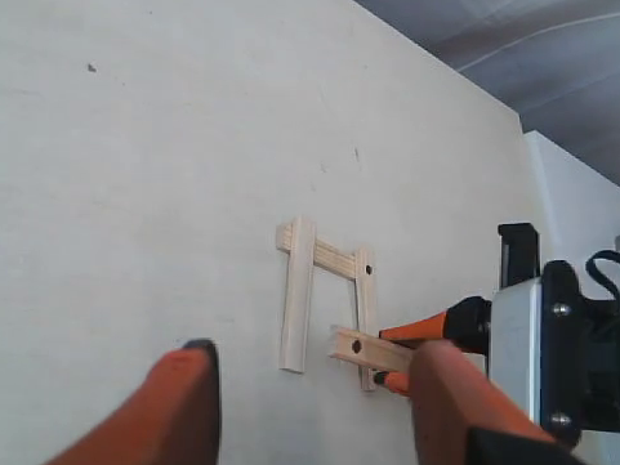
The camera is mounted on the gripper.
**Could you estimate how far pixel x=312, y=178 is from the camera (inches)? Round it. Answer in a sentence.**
Pixel x=312, y=178 lies at roughly 20in from the camera.

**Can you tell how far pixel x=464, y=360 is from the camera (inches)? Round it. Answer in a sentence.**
Pixel x=464, y=360 is at a depth of 4in.

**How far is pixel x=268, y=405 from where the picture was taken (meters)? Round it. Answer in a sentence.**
Relative to the camera, pixel x=268, y=405 sits at a depth of 0.41m.

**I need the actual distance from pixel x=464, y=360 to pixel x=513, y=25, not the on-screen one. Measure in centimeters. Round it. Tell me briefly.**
Straight-line distance, pixel x=464, y=360 to pixel x=513, y=25: 89cm.

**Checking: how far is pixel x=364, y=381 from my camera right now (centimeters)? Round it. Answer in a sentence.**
Pixel x=364, y=381 sits 49cm from the camera.

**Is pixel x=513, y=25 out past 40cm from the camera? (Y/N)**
Y

